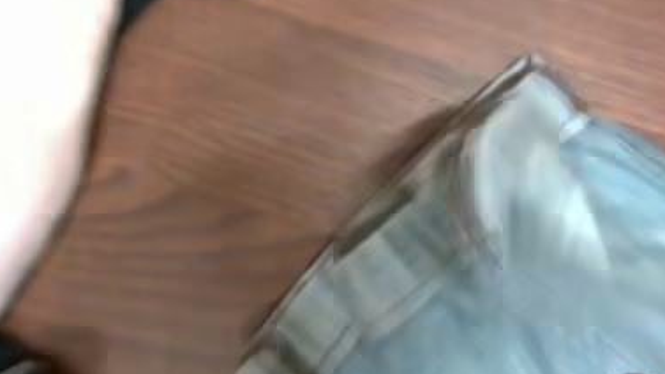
* **pixel (277, 256) depth from viewpoint:** 10.4 inches.
* **estimated depth of pixel (501, 41):** 10.2 inches.
* **pixel (373, 23) depth estimate:** 10.3 inches.
* **pixel (302, 34) depth from viewpoint:** 10.3 inches.
* **pixel (496, 320) camera depth:** 10.4 inches.
* **distance from pixel (277, 256) to pixel (579, 254):** 5.5 inches.
